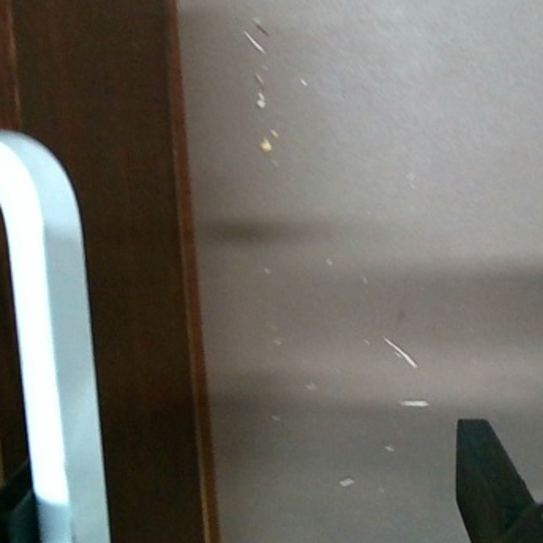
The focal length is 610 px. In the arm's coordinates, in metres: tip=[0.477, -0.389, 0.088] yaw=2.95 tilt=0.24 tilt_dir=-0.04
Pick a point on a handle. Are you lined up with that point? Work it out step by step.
Handle: pixel (44, 330)
Going straight down, the gripper lands at: (348, 327)
Error right in the image ≈ -0.028 m
Error up in the image ≈ 0.046 m
Image right, in the arm's axes = (cos(yaw), sin(yaw)) = (cos(2.95), sin(2.95)) = (-0.982, 0.190)
Image up, in the arm's axes = (-sin(yaw), cos(yaw)) = (-0.190, -0.982)
Move = error right × image right + error up × image up = -0.028 × (-0.982, 0.190) + 0.046 × (-0.190, -0.982) = (0.019, -0.050) m
New position = tip + move = (0.477, -0.389) + (0.019, -0.050) = (0.496, -0.439) m
Length of the move = √(0.019² + (-0.050)²) = 0.053 m
Lined up (within 0.02 m)? 0.053 ≥ 0.02, so no
